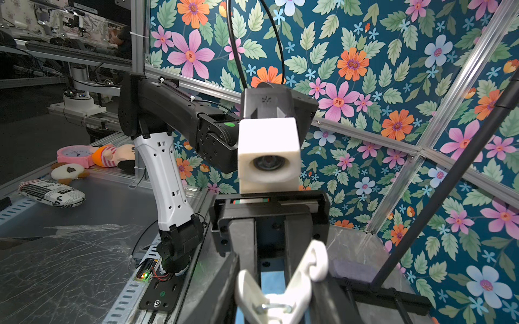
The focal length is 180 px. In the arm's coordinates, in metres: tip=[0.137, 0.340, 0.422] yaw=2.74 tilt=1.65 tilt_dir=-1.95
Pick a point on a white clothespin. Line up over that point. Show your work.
White clothespin: at (255, 303)
Going straight down, the gripper lands: below the image
Offset right in the image ≈ -0.005 m
Offset up in the image ≈ -0.018 m (as if seen from straight overhead; perspective puts the point's pixel above the landing spot)
Image right, in the arm's axes = (cos(yaw), sin(yaw)) = (cos(2.74), sin(2.74)) = (-0.920, 0.391)
Image up, in the arm's axes = (-sin(yaw), cos(yaw)) = (-0.391, -0.920)
Move = offset right × image right + offset up × image up = -0.005 × (-0.920, 0.391) + (-0.018) × (-0.391, -0.920) = (0.012, 0.015) m
Target = tip + move = (0.137, 0.340) + (0.012, 0.015) = (0.149, 0.355) m
Distance to move = √(0.012² + 0.015²) = 0.019 m
Lined up before moving (within 0.02 m)? 0.019 < 0.02, so yes
